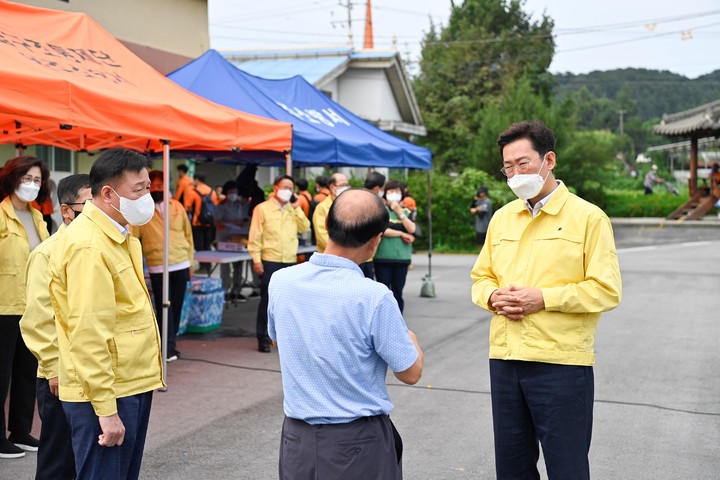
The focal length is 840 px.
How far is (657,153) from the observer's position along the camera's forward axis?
171 feet

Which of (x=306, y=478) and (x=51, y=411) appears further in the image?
(x=51, y=411)

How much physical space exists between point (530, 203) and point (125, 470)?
204cm

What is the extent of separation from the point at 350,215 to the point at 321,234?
6926 millimetres

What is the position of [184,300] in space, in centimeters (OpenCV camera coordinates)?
(-203, 70, 971)

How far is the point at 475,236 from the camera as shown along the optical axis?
23.4m

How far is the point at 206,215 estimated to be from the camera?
43.3 ft

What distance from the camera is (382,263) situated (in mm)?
9953

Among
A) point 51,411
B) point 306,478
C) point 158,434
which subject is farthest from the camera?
point 158,434

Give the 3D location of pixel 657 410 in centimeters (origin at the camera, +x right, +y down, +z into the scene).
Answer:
(238, 136, 670)

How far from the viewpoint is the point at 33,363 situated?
5672 mm

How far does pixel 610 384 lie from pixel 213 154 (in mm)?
6804

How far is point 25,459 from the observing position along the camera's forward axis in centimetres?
543

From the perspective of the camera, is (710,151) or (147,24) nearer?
(147,24)

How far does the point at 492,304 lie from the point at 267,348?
5745 millimetres

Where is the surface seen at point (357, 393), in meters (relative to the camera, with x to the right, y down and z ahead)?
(-0.01, 0.50, 2.74)

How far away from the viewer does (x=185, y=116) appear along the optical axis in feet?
24.6

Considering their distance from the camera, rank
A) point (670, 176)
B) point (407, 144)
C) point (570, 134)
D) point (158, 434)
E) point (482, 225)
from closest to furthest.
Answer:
point (158, 434) → point (407, 144) → point (482, 225) → point (570, 134) → point (670, 176)

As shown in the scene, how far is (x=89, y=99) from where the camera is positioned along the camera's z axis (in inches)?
252

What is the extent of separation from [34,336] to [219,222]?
26.3ft

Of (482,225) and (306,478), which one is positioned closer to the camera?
(306,478)

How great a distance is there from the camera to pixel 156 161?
602 inches

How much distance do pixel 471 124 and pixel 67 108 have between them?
99.7ft
